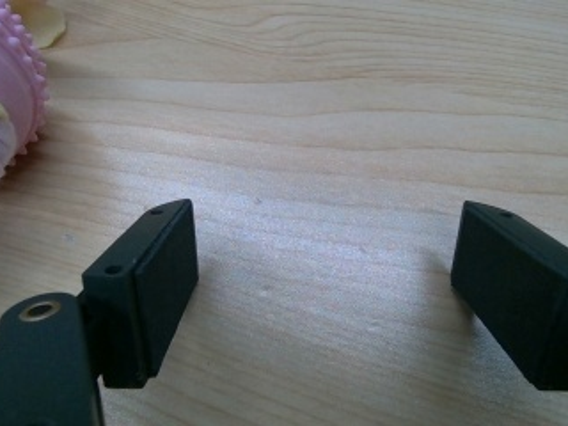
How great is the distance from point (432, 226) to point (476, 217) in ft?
0.103

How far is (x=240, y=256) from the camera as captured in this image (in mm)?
106

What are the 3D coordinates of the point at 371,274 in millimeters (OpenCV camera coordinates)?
(23, 16, 102)

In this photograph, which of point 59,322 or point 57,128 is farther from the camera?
point 57,128

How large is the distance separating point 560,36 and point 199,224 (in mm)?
153

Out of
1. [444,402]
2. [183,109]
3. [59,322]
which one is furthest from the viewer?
[183,109]

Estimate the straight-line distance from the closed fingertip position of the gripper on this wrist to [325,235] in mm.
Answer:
4

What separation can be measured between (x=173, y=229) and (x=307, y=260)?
0.039m

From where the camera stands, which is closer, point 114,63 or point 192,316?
point 192,316

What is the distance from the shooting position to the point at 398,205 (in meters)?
0.112

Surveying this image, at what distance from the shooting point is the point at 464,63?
14.0 cm

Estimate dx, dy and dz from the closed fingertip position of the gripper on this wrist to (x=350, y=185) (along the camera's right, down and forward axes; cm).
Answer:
(0.8, -1.5, 0.3)

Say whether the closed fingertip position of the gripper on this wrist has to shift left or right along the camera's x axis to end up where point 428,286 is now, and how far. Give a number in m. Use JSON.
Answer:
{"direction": "right", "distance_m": 0.026}

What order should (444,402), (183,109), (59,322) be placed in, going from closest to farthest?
(59,322) → (444,402) → (183,109)

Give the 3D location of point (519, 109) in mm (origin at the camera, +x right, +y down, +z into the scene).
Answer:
(80, -35, 128)

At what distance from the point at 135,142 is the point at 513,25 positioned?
0.150 metres

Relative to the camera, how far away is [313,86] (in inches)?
5.33

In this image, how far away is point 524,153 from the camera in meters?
0.120

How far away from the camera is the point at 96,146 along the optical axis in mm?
125

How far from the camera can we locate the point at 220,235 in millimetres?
109

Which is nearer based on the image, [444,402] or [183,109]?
[444,402]

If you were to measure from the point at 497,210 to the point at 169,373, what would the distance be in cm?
8.2

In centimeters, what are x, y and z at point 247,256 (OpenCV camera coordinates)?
(-1.0, 1.2, 10.6)

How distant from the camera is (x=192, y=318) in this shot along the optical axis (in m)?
0.098

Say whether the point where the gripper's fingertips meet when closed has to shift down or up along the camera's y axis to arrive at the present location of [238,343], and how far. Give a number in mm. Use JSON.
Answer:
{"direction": "down", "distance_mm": 26}

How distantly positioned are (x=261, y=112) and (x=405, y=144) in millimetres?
48

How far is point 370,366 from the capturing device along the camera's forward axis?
0.299 feet
